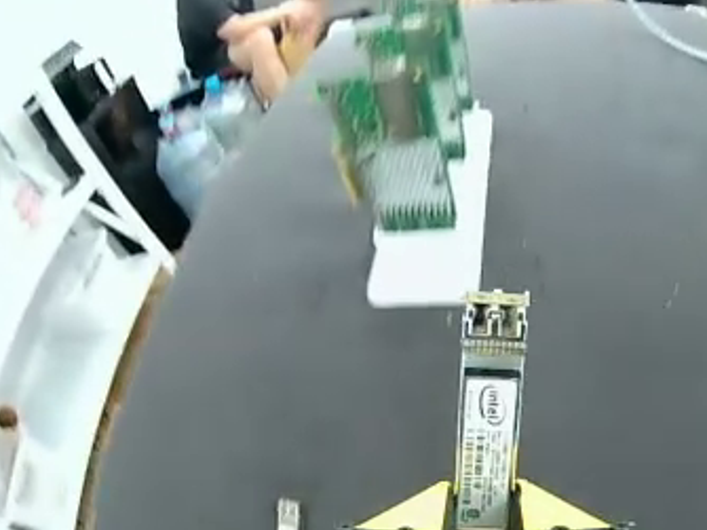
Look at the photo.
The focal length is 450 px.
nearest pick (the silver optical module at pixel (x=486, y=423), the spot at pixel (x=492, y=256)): silver optical module at pixel (x=486, y=423)
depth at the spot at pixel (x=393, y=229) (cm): 30
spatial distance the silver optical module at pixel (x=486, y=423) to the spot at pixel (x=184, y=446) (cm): 27
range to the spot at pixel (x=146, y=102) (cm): 163
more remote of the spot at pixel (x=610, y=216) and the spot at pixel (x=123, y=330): spot at pixel (x=123, y=330)
